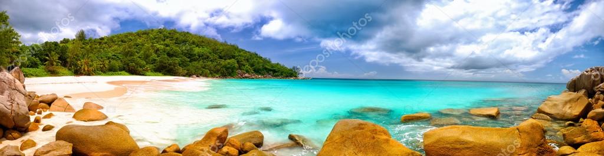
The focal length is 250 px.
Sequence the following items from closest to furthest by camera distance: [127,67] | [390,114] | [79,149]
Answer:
[79,149]
[390,114]
[127,67]

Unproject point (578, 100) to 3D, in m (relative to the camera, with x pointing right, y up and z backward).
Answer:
(11.38, -0.94, -10.46)

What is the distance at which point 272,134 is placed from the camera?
842cm

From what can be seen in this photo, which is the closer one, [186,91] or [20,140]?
[20,140]

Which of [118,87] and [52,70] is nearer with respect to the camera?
[118,87]

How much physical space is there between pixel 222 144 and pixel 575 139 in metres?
8.94

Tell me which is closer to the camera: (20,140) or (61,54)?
(20,140)

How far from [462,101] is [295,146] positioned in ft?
65.4

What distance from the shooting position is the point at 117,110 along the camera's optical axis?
10.4 meters

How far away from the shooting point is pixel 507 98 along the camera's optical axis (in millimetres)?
24281

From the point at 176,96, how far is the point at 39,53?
37.7m

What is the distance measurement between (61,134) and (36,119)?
2713 millimetres

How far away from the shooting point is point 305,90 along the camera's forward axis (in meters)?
35.8

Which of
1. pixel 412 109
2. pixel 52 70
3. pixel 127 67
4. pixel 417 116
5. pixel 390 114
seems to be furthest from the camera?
pixel 127 67

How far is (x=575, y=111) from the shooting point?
10.1m

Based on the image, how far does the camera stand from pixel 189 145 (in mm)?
5949

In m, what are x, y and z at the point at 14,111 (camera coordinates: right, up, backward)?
(-6.64, -0.78, -5.87)

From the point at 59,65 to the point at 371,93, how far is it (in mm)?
47060

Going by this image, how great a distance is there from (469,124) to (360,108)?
6583 mm

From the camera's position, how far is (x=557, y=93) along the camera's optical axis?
39.3 m

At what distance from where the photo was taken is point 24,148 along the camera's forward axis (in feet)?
17.2

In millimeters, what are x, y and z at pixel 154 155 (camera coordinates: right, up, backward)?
(-2936, -1530, -5047)

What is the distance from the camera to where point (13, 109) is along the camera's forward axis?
588cm
